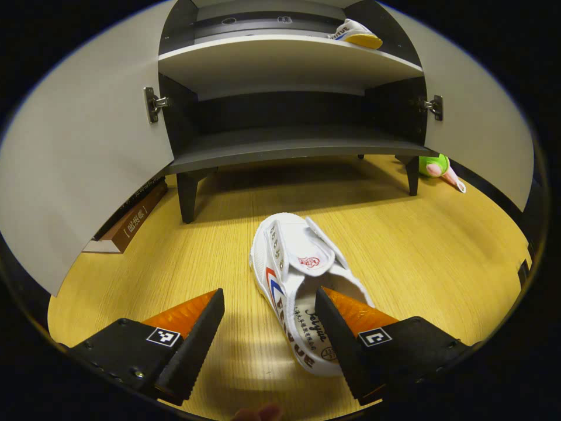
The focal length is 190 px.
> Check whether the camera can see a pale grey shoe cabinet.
Yes.
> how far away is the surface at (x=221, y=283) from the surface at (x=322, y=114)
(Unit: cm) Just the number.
52
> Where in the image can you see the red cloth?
No red cloth visible.
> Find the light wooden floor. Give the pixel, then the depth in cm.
(x=429, y=257), 20 centimeters
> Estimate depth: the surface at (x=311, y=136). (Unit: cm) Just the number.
31
